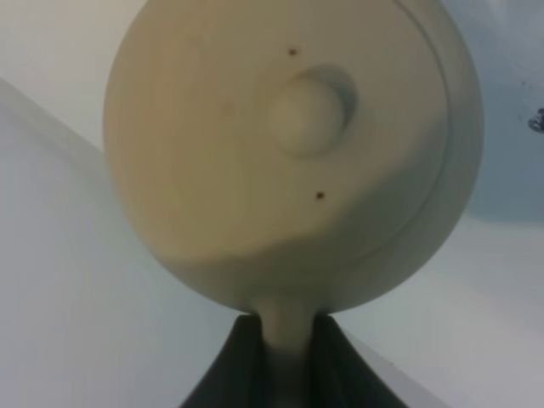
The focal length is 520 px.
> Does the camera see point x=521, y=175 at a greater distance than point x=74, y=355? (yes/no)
no
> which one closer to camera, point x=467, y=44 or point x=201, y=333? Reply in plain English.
Point x=467, y=44, I think.
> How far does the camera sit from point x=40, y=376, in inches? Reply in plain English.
I'd say 15.3 inches.
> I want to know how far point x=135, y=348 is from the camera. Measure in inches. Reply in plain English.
Its depth is about 16.0 inches.
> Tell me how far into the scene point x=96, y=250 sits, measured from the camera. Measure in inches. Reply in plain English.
Approximately 16.4 inches.
